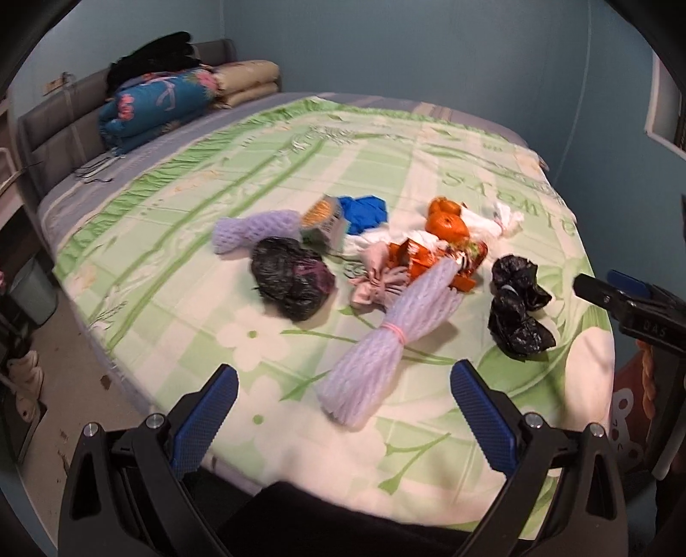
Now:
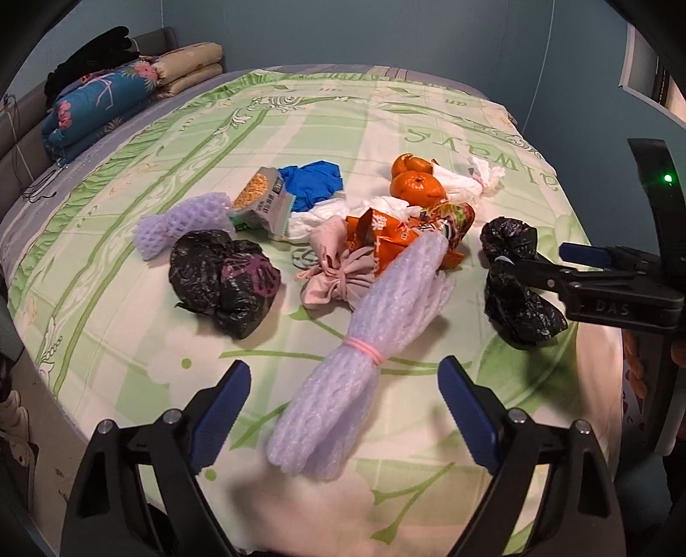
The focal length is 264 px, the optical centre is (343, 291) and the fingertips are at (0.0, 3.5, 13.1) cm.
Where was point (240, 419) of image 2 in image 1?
[293, 379]
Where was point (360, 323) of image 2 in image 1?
[393, 313]
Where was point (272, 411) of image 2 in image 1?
[317, 375]
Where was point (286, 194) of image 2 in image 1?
[344, 220]
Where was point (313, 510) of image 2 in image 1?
[335, 454]
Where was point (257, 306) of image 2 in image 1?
[318, 297]
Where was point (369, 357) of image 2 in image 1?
[396, 336]
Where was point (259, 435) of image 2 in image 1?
[305, 390]
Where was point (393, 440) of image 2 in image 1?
[406, 406]
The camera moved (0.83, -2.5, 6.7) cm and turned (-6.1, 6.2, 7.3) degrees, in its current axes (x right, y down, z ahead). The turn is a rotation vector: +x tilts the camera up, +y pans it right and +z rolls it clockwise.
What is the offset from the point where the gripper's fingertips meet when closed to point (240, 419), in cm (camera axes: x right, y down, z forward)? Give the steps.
Same point in image 1: (293, 379)
Lens distortion: too large to triangulate
Depth ≈ 14.7 cm
Right of the camera ≈ -6.6 cm
Down from the camera ≈ 8.3 cm
From the fingertips = (right, down, depth) - fingertips = (-6.6, 8.3, 14.7) - (0.0, 3.5, 13.1) = (-6.6, 4.8, 1.6) cm
Between the fingers? no
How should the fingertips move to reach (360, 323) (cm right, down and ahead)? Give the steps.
Same point in image 1: (393, 313)
Lens distortion: small
Corrected for the turn = (393, 313) rotated by (6.1, -6.2, -7.3) degrees = (364, 280)
Parallax in y = 280 - 323 = -43 px
Pixels from centre = 280 - 291 = -11 px
Depth = (focal length × move down - pixels from centre × move ahead) / parallax = (264 × (-2.5) - (-11) × 6.7) / (-43) = (-660 - (-73.7)) / (-43) = -586.3 / (-43) = 13.6 cm
Right of the camera = (x - centre x) × depth / focal length = (360 - 343) × 13.6 / 264 = 0.9 cm
Down from the camera = (y - centre y) × depth / focal length = (323 - 291) × 13.6 / 264 = 1.6 cm
From the fingertips = (right, down, depth) - fingertips = (0.9, 1.6, 13.6) - (0.0, 3.5, 13.1) = (0.9, -1.9, 0.5) cm
Between the fingers? maybe
